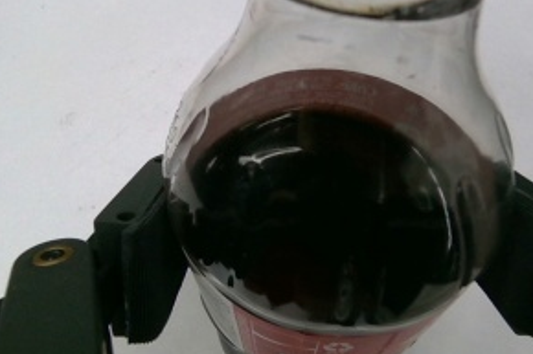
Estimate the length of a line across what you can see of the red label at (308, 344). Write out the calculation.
Actual span ~ 3.5 cm
Edges: (241, 341), (403, 350)
Apparent span = sqrt((403 - 241)**2 + (350 - 341)**2) = 162 px
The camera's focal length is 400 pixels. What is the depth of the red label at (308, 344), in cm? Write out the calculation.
Depth = focal length * actual span / apparent span = 400 * 3.5 / 162 = 8.6 cm
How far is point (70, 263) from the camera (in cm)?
6.8
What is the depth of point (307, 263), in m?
0.07
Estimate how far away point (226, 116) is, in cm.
7.2
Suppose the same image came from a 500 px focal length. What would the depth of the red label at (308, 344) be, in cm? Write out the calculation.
Depth = focal length * actual span / apparent span = 500 * 3.5 / 162 = 10.8 cm
